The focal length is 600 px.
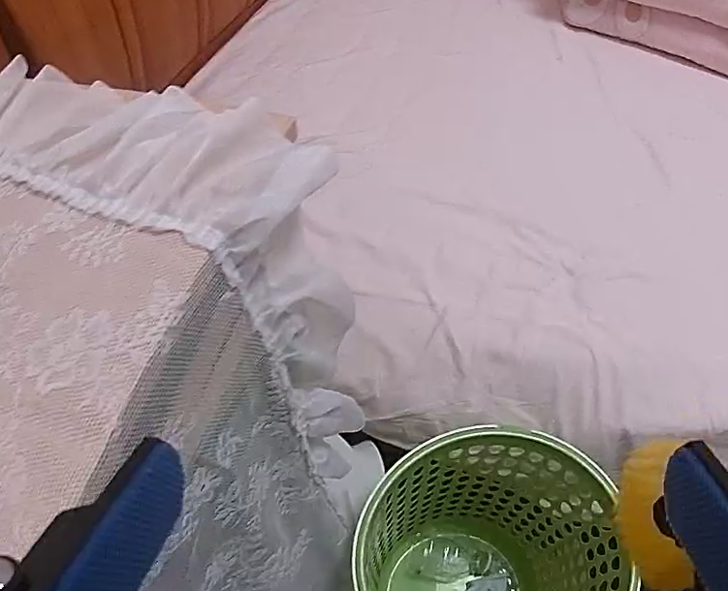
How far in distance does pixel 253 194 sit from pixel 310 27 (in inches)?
32.52

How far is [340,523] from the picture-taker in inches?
19.93

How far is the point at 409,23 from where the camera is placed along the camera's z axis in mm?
1049

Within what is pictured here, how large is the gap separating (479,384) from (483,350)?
38 millimetres

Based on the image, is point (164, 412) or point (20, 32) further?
point (20, 32)

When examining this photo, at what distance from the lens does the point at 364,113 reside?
0.872 meters

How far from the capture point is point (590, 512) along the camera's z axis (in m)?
0.549

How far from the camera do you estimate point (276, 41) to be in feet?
3.250

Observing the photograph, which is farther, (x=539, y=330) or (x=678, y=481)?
(x=539, y=330)

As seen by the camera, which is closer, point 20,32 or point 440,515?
point 20,32

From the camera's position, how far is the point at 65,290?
0.286m

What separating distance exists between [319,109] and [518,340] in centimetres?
46.7

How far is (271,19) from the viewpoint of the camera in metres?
1.039

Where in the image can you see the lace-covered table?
(45,336)

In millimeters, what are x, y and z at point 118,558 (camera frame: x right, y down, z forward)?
(-43, 45, 90)

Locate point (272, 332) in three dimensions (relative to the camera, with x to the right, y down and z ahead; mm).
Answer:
(-55, 22, 356)

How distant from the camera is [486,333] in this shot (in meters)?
0.651

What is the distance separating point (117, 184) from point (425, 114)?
0.639 meters
